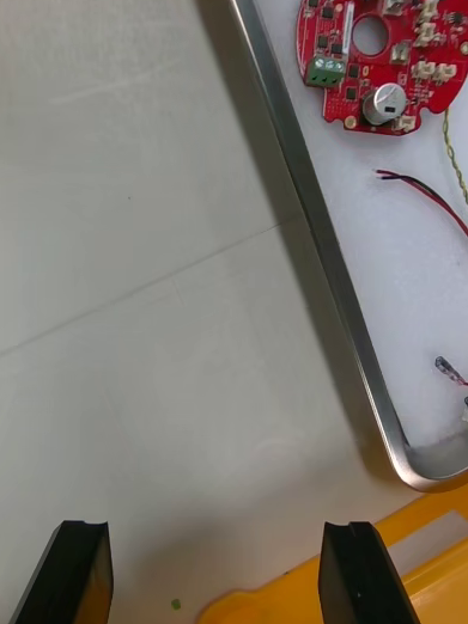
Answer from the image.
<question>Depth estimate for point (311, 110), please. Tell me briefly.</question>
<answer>Somewhere near 24.6 centimetres.</answer>
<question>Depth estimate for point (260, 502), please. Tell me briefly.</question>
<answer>It's 28.4 centimetres away.</answer>
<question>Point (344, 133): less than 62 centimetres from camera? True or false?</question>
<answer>True.</answer>
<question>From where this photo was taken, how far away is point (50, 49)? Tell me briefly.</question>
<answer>The camera is 20.7 centimetres from point (50, 49).</answer>
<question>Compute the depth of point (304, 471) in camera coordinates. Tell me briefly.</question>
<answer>It's about 28.8 centimetres away.</answer>
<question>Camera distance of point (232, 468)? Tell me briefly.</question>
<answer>Depth: 27.5 centimetres.</answer>
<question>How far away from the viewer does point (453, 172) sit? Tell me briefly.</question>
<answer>Looks like 27.4 centimetres.</answer>
